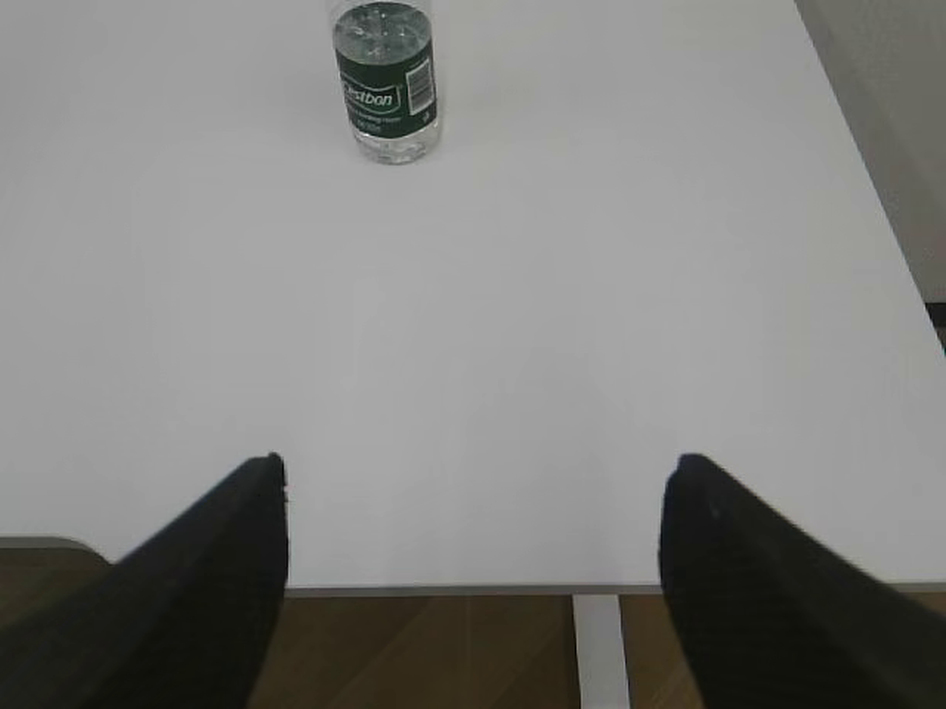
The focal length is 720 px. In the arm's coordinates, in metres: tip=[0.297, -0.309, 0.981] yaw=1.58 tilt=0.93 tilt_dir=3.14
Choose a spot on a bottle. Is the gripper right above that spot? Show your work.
Bottle: at (386, 81)
Going straight down, the gripper lands at: (456, 631)
Gap right in the picture ≈ -0.037 m
Gap up in the picture ≈ 0.286 m
Picture right, in the arm's axes = (cos(yaw), sin(yaw)) = (cos(1.58), sin(1.58)) = (-0.009, 1.000)
Picture up, in the arm's axes = (-sin(yaw), cos(yaw)) = (-1.000, -0.009)
Move = gap right * picture right + gap up * picture up = -0.037 * (-0.009, 1.000) + 0.286 * (-1.000, -0.009) = (-0.286, -0.040) m
Goal = tip + move = (0.297, -0.309) + (-0.286, -0.040) = (0.011, -0.349) m
Length of the move = sqrt((-0.286)^2 + (-0.040)^2) = 0.289 m
Lined up (within 0.02 m)? 0.289 >= 0.02, so no
